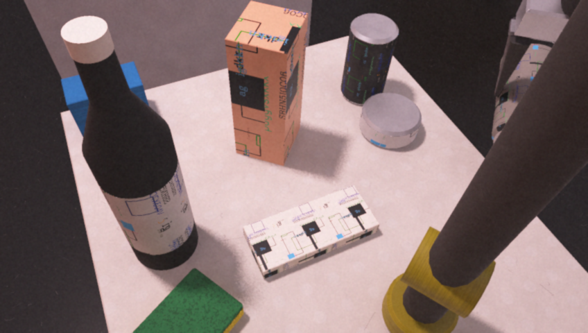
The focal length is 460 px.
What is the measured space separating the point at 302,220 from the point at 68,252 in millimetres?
963

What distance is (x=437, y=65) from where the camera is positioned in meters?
1.80

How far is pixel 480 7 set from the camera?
2.05 metres

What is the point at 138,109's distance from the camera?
1.200ft

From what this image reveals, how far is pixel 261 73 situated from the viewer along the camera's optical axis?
50.3 cm

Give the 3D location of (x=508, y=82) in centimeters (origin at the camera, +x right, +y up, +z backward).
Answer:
(27.7, 10.8, -58.7)

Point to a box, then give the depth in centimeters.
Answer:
[266,80], 50.8 centimeters

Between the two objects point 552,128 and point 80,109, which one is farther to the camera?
point 80,109

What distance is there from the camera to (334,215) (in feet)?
1.82

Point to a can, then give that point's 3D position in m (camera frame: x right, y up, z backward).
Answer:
(390,120), at (0.134, 0.064, -0.635)

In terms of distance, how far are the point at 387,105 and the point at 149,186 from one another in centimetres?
37.8

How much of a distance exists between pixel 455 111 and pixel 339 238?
126.3cm

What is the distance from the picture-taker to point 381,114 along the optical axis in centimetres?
64.1

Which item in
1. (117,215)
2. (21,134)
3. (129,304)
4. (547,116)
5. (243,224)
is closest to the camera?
(547,116)

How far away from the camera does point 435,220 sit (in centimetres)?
58.0

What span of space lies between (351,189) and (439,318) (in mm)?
189

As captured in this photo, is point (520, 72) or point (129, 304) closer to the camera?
point (129, 304)

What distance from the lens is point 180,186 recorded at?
1.467 ft

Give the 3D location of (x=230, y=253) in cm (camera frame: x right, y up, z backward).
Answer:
(-7.5, -10.3, -54.1)
